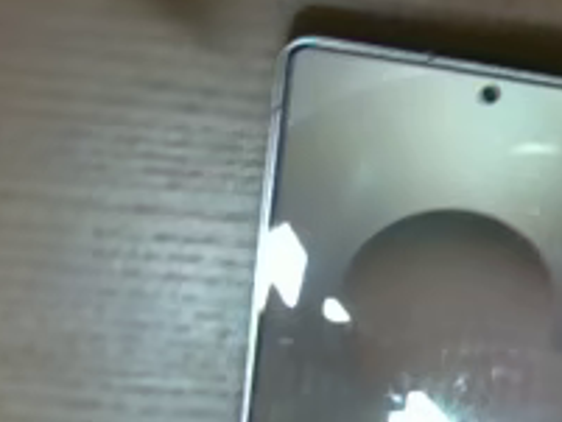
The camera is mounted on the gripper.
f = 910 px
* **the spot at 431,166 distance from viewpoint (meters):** 0.172
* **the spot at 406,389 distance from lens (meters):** 0.190
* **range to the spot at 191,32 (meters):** 0.176
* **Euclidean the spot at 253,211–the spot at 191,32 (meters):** 0.037
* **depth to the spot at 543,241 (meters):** 0.176
